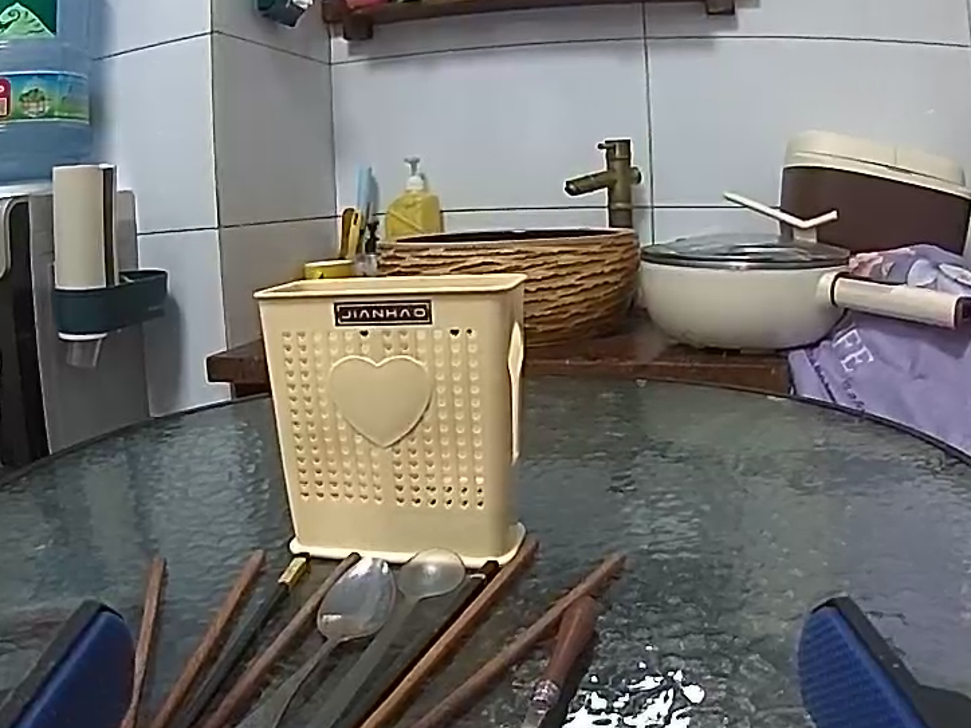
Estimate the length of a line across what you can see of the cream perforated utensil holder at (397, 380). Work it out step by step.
True size ~ 13.6 cm
Opposite edges: (276, 419), (518, 419)
Size in pixels = 518 - 276 = 242 px
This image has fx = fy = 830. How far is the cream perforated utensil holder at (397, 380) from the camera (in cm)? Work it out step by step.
Depth = focal length * true size / size in pixels = 830 * 13.6 / 242 = 46.6 cm
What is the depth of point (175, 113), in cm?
117.6
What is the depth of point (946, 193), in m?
1.040
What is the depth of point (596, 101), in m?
1.388
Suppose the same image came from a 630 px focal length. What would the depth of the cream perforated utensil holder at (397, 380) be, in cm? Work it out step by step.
Depth = focal length * true size / size in pixels = 630 * 13.6 / 242 = 35.4 cm
